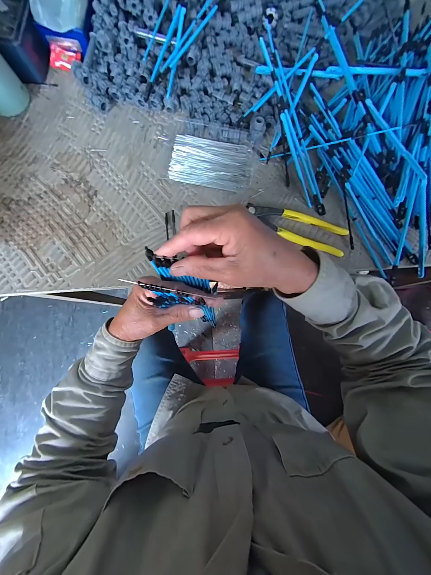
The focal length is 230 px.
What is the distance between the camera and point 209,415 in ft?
1.281

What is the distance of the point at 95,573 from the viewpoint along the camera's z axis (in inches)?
6.18

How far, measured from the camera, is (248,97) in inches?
14.62

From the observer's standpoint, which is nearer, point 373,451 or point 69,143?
point 373,451

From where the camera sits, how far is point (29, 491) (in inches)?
9.09

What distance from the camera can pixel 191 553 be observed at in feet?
0.496

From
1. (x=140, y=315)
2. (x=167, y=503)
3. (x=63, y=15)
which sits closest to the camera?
(x=167, y=503)

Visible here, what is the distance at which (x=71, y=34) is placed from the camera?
34.2cm

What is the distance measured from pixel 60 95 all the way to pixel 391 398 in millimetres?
630

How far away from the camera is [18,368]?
1.006m

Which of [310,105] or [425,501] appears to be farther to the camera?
[310,105]

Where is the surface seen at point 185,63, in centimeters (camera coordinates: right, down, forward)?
(-4.9, -36.6, 37.3)

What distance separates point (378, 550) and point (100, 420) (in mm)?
280

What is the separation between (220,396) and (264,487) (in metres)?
0.250

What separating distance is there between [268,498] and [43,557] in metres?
0.188

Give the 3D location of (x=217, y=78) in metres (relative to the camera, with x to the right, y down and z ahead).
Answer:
(0.003, -0.341, 0.374)

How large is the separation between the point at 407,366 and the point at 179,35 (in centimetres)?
55.8

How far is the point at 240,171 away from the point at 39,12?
0.352 meters

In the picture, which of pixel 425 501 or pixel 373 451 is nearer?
pixel 425 501

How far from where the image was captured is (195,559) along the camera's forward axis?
5.78 inches

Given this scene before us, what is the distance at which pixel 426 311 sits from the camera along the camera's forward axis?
107.8cm

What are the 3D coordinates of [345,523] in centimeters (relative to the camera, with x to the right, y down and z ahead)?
(9.1, 16.5, 16.0)

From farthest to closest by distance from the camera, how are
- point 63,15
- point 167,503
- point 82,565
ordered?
1. point 63,15
2. point 167,503
3. point 82,565
